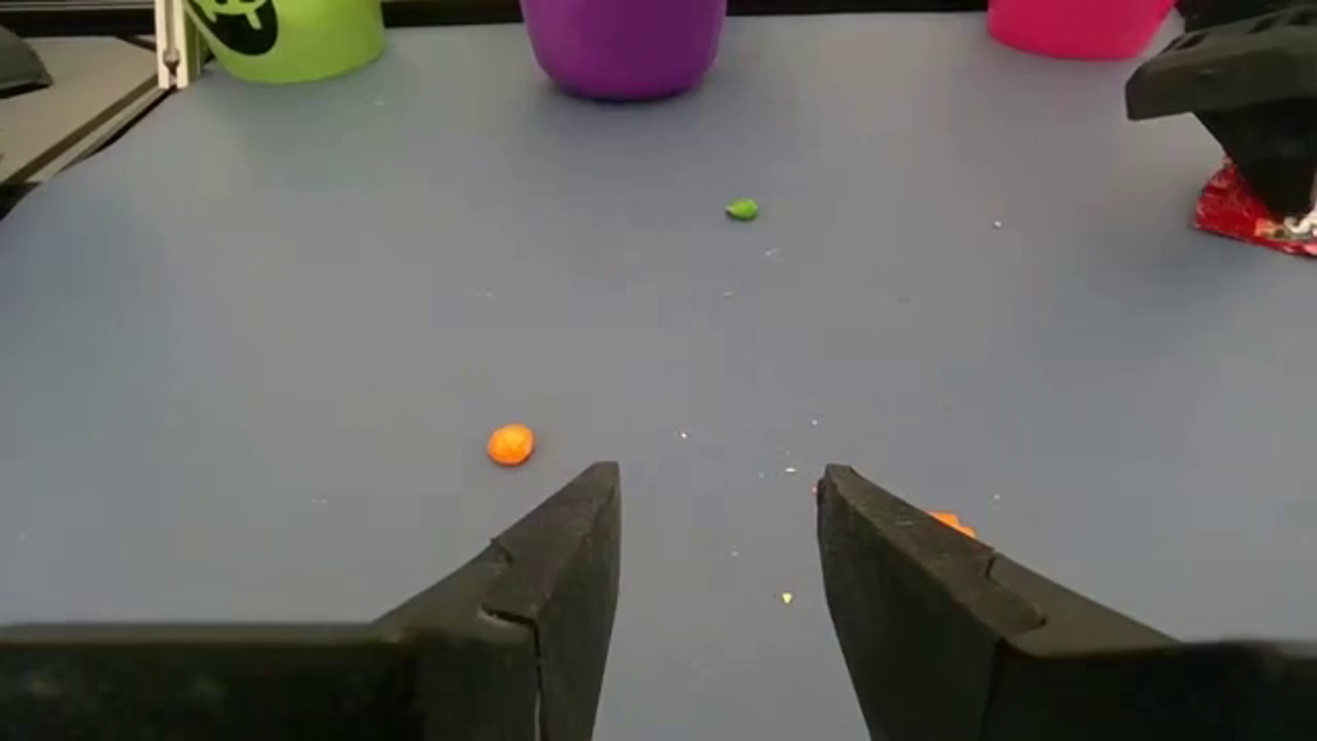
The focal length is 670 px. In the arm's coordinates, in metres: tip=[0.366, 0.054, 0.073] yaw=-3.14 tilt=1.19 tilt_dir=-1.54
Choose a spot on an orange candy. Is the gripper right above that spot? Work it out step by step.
Orange candy: at (509, 445)
Where the gripper would land: (727, 689)
Gap right in the image ≈ -0.064 m
Gap up in the image ≈ 0.072 m
Image right, in the arm's axes = (cos(yaw), sin(yaw)) = (cos(-3.14), sin(-3.14)) = (-1.000, -0.002)
Image up, in the arm's axes = (-sin(yaw), cos(yaw)) = (0.002, -1.000)
Move = gap right * image right + gap up * image up = -0.064 * (-1.000, -0.002) + 0.072 * (0.002, -1.000) = (0.064, -0.072) m
New position = tip + move = (0.366, 0.054) + (0.064, -0.072) = (0.430, -0.018) m
Length of the move = sqrt(0.064^2 + (-0.072)^2) = 0.096 m
Lined up (within 0.02 m)? 0.096 >= 0.02, so no
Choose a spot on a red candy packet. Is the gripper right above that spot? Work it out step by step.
Red candy packet: at (1231, 215)
Where the gripper would land: (727, 689)
Gap right in the image ≈ 0.238 m
Gap up in the image ≈ 0.200 m
Image right, in the arm's axes = (cos(yaw), sin(yaw)) = (cos(-3.14), sin(-3.14)) = (-1.000, -0.002)
Image up, in the arm's axes = (-sin(yaw), cos(yaw)) = (0.002, -1.000)
Move = gap right * image right + gap up * image up = 0.238 * (-1.000, -0.002) + 0.200 * (0.002, -1.000) = (-0.238, -0.200) m
New position = tip + move = (0.366, 0.054) + (-0.238, -0.200) = (0.128, -0.146) m
Length of the move = sqrt((-0.238)^2 + (-0.200)^2) = 0.311 m
Lined up (within 0.02 m)? 0.311 >= 0.02, so no
